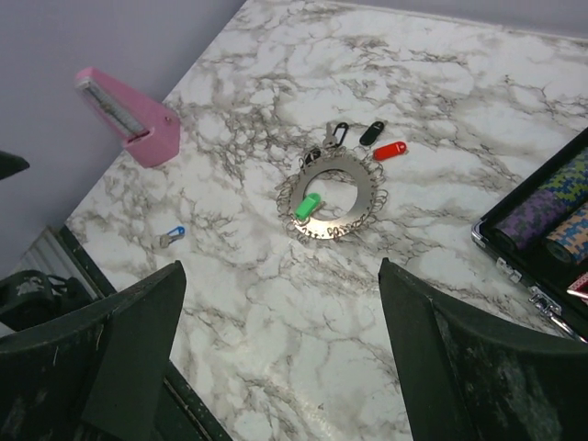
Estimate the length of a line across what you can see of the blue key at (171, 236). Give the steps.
Actual size: about 5.4 cm
Edge pixels: (159, 244), (184, 229)
Size in pixels = sqrt((184 - 159)^2 + (244 - 229)^2) = 29 px
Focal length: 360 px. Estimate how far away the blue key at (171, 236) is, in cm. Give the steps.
Distance from the camera = focal length * actual size / size in pixels = 360 * 5.4 / 29 = 67.0 cm
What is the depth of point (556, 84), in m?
0.478
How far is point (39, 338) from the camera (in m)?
0.073
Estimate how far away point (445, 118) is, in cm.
52.3
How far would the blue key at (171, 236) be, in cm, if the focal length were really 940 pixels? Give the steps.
Distance from the camera = focal length * actual size / size in pixels = 940 * 5.4 / 29 = 175.0 cm
